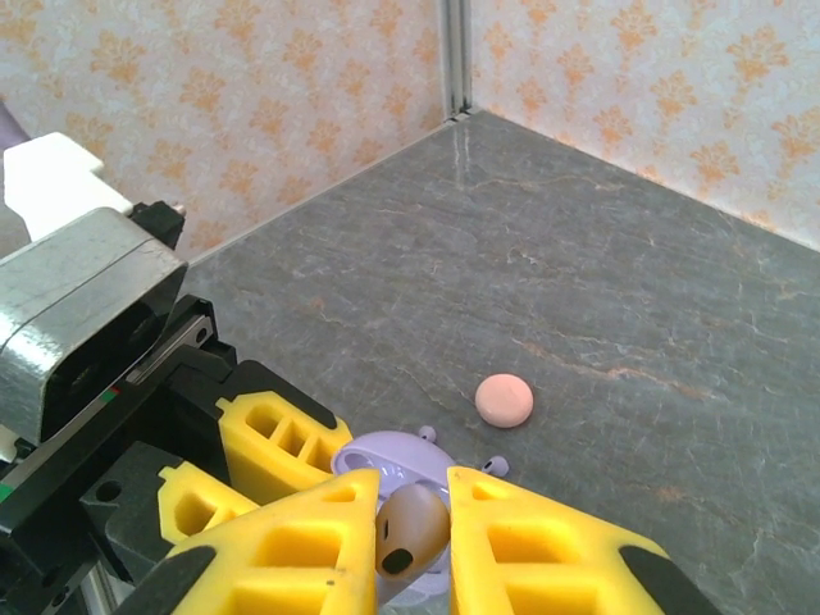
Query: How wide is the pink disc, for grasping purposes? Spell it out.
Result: Five centimetres.
